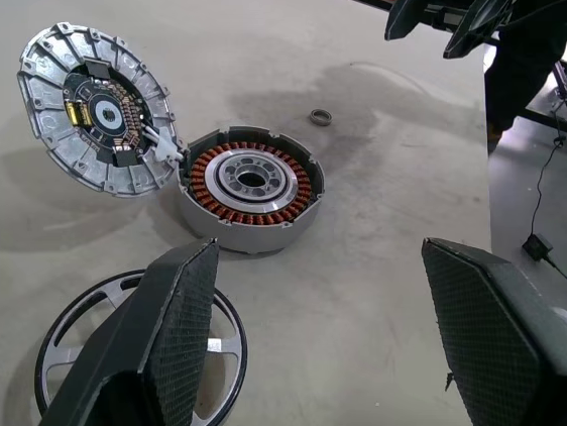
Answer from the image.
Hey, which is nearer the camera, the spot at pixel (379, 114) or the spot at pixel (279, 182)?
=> The spot at pixel (279, 182)
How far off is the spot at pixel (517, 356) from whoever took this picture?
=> Approximately 6.3 cm
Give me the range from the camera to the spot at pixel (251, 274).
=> Approximately 22.7 cm
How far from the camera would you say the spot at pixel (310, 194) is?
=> Approximately 25.2 cm
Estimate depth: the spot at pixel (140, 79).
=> Approximately 22.8 cm
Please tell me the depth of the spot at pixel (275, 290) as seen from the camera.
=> Approximately 22.3 cm
